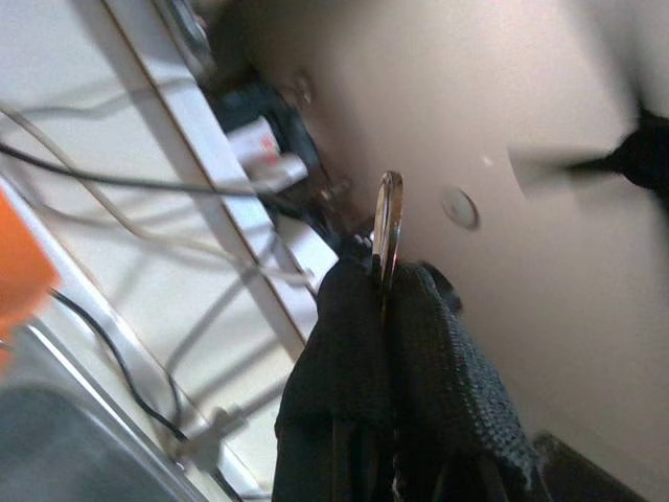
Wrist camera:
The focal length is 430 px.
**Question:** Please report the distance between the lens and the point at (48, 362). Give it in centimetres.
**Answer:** About 35.7 centimetres.

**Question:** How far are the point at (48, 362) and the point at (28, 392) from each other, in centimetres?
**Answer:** About 3.8 centimetres.

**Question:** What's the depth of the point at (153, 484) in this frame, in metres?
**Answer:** About 0.444 metres.

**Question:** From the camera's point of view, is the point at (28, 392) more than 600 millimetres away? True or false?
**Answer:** False.

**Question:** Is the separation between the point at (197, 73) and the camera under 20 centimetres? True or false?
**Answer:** False.

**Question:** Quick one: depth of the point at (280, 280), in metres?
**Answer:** About 0.510 metres.

